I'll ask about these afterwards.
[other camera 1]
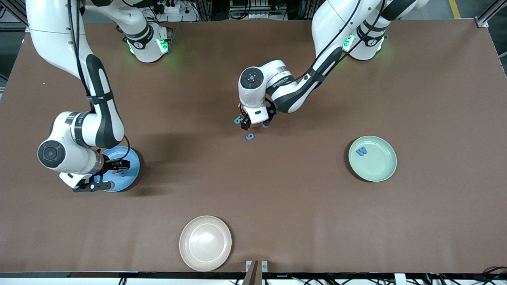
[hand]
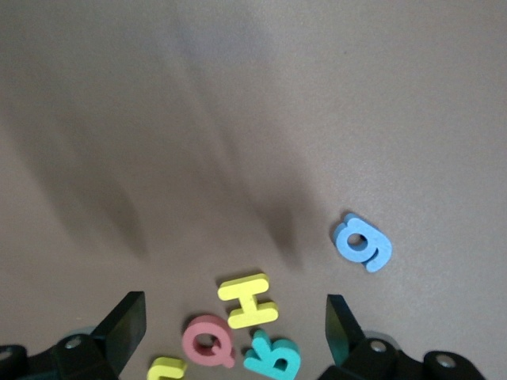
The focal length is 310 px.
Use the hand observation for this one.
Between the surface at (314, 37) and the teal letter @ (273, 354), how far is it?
18.8 cm
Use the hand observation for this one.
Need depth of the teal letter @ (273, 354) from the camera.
19.3 cm
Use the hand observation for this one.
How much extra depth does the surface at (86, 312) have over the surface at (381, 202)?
3.2 cm
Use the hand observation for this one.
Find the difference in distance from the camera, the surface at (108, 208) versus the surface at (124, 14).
2.5 cm
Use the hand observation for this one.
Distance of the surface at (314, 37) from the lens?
16.0 cm
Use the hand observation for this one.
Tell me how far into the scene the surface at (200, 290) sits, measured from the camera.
19.6 cm
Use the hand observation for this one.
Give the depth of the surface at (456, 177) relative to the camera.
16.9 cm
